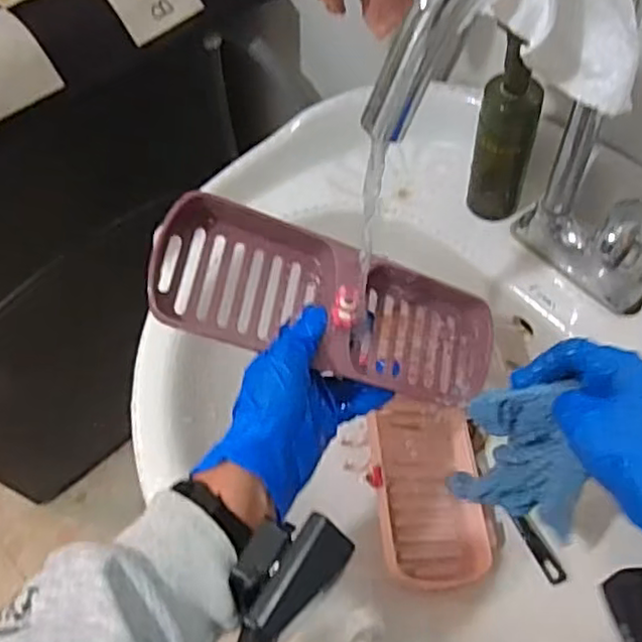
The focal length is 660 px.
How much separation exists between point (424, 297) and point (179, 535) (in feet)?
0.869

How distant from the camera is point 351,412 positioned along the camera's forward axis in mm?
464

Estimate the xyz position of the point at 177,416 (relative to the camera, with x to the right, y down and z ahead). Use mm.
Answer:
(-114, 77, 550)

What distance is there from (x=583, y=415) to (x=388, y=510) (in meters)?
0.257

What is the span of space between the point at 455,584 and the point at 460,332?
0.699 ft

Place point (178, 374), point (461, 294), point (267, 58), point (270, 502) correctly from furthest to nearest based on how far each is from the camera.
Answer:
point (267, 58)
point (178, 374)
point (461, 294)
point (270, 502)

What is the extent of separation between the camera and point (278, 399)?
39.4 cm

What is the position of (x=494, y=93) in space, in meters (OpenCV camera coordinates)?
(0.131, -0.171, 0.483)

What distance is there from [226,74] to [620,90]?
61.4 centimetres

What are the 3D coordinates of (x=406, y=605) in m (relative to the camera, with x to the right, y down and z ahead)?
(0.068, 0.220, 0.513)

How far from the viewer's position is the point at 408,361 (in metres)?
0.495

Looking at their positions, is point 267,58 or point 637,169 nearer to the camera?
point 637,169

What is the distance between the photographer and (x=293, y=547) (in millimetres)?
340

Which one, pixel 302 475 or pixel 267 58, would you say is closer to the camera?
pixel 302 475

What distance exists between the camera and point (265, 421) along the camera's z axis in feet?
1.266

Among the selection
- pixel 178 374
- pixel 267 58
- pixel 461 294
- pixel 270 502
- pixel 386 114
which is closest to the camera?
pixel 386 114

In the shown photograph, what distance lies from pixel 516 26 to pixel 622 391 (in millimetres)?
194

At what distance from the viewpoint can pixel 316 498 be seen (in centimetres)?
60.0

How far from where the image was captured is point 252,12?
777 millimetres

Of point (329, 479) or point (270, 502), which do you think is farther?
point (329, 479)

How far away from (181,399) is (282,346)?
0.175 metres

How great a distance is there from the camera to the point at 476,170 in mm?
553

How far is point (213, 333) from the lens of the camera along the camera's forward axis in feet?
1.445
